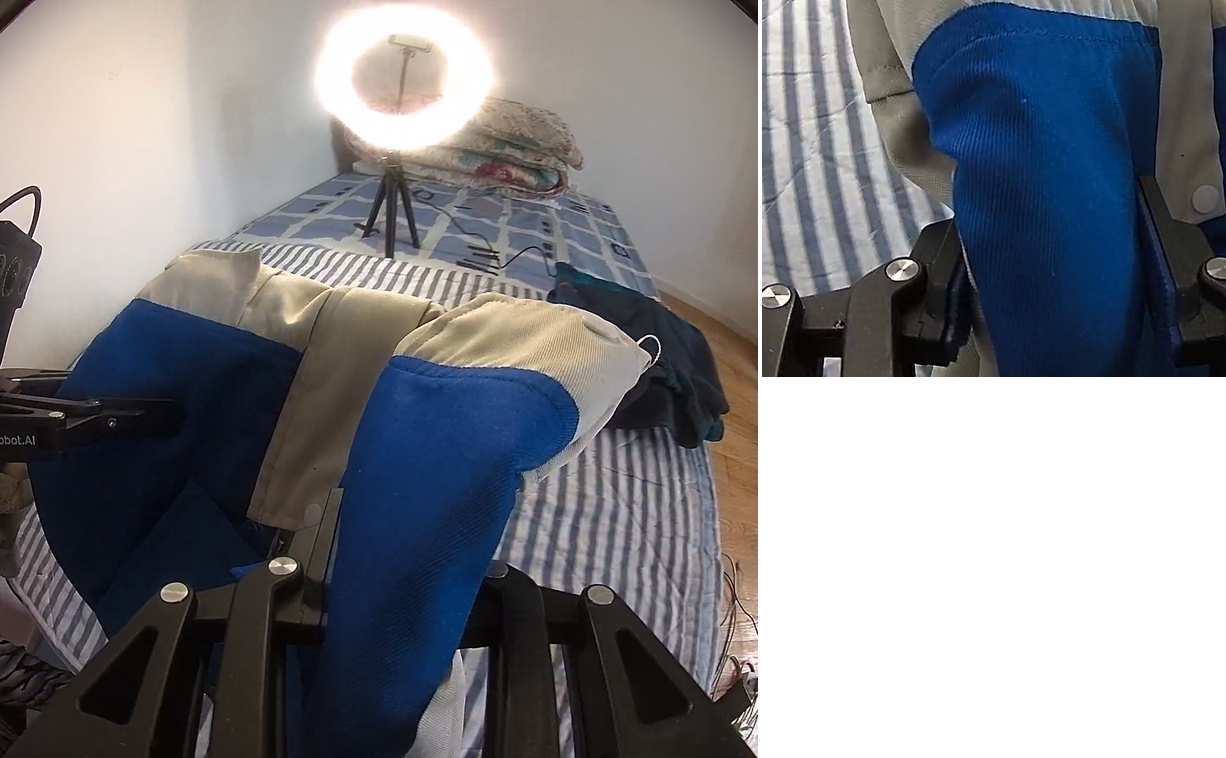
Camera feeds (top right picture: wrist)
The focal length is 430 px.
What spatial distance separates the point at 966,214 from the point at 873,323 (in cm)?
2.7

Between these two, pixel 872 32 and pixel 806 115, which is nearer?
pixel 872 32

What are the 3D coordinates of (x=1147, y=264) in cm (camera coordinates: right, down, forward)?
(3.2, 1.8, 8.9)

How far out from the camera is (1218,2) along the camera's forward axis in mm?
159

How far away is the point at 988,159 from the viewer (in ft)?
0.259

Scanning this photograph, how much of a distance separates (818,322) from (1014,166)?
0.049 meters

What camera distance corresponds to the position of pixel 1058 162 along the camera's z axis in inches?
3.26

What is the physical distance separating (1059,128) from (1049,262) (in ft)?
0.089

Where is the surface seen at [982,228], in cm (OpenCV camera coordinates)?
(-0.2, 0.7, 7.9)

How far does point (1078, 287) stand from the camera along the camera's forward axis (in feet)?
0.262

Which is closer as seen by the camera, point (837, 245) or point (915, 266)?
point (915, 266)

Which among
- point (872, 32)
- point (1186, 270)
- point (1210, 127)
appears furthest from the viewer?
point (1210, 127)

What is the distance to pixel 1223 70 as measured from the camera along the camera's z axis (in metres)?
0.164

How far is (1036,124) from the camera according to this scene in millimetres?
82

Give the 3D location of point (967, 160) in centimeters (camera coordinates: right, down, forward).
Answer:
(-0.5, -0.5, 8.0)

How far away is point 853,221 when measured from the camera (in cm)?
26.5

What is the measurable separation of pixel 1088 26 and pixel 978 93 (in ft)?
0.145

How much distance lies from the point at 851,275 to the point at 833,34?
0.185 meters

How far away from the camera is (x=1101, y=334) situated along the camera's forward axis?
81 millimetres

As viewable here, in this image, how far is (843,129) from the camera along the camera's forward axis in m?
0.285

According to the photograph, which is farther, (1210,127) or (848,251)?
(848,251)

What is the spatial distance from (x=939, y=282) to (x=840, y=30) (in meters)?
0.293

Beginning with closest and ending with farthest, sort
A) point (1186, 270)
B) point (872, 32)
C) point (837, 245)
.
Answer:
point (1186, 270) → point (872, 32) → point (837, 245)
